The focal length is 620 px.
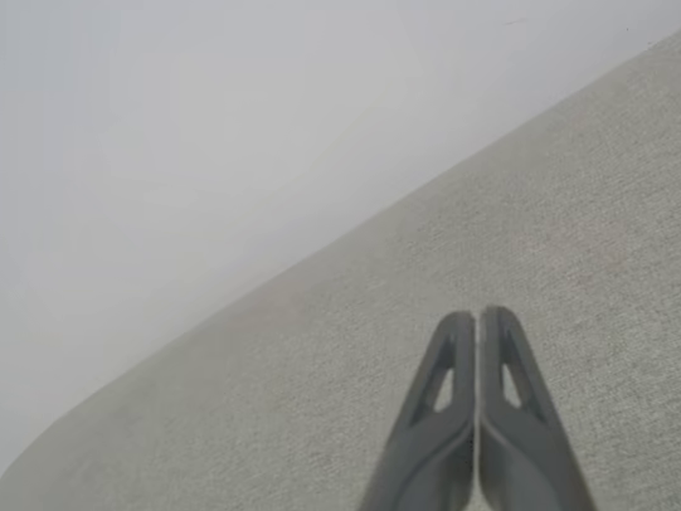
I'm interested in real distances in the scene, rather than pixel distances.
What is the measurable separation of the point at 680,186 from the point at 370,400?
0.179 m

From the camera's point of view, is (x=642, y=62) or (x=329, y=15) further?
(x=329, y=15)

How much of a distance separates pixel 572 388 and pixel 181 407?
12.56 inches

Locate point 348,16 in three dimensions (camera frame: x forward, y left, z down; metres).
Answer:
(0.579, -0.007, -0.223)

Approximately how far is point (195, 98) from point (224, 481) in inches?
15.62

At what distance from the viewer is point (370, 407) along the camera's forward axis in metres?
0.310

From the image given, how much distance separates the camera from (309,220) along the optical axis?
68.6 cm

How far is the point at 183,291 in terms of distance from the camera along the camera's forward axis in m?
0.701

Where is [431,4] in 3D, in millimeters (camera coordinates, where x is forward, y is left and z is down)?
(561, -83, -234)

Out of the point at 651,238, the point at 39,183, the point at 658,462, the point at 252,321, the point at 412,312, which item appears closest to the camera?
the point at 658,462

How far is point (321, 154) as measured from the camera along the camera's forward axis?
654 mm

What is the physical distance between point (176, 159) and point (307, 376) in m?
0.364

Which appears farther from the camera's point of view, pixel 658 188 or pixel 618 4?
pixel 618 4

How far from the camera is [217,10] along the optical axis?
0.593m

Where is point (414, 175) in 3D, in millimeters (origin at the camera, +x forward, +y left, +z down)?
(647, -78, -84)

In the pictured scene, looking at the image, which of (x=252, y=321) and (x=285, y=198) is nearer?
(x=252, y=321)

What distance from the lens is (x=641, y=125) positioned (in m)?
0.309

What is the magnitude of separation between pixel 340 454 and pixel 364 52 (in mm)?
410

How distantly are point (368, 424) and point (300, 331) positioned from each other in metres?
0.130

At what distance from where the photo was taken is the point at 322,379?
35.9cm

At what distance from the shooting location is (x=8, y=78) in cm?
62.5

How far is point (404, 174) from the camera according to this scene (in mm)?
650

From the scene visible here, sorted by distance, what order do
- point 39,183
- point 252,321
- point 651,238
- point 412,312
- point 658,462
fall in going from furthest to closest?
1. point 39,183
2. point 252,321
3. point 412,312
4. point 651,238
5. point 658,462
